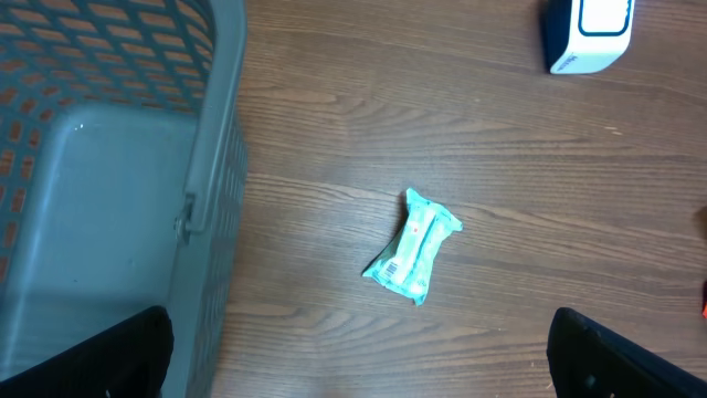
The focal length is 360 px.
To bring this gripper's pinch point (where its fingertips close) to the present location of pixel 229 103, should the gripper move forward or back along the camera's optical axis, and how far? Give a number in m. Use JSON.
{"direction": "forward", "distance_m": 0.103}

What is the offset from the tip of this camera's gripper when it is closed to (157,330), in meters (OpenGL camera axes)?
(-0.048, 0.001, 0.007)

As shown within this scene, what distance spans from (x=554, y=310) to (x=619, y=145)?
0.263 metres

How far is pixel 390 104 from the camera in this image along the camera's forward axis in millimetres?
497

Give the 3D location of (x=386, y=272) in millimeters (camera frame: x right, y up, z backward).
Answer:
(37, -89, -444)

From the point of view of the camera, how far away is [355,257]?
466 millimetres

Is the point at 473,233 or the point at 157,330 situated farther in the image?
the point at 473,233

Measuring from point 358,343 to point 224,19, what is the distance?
1.268 ft

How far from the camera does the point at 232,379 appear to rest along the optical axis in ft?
1.421

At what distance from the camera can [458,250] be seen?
48.0 cm

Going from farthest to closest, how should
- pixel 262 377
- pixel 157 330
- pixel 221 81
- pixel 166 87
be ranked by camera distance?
1. pixel 262 377
2. pixel 166 87
3. pixel 221 81
4. pixel 157 330

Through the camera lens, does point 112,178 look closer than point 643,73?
Yes

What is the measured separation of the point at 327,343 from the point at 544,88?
18.50 inches

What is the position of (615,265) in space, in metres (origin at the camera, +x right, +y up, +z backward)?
(0.366, -0.092, -0.500)

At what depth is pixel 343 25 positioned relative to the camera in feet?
1.659

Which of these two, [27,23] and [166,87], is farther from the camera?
[166,87]

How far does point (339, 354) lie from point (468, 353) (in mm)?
168

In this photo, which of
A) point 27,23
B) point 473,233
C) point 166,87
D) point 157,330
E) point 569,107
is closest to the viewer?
point 157,330

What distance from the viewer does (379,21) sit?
1.680ft

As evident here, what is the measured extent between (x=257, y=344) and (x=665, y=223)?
594 mm

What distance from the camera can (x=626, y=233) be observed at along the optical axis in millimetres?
508

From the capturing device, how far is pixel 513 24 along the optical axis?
533mm

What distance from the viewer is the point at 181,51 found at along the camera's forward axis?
0.968 ft

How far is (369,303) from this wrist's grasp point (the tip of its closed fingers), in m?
0.378

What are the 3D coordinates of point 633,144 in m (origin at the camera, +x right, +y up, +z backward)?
(0.413, 0.083, -0.528)

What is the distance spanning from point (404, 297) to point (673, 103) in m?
0.510

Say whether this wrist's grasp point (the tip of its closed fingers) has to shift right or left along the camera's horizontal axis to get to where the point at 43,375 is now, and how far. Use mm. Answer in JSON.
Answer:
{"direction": "left", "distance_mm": 53}
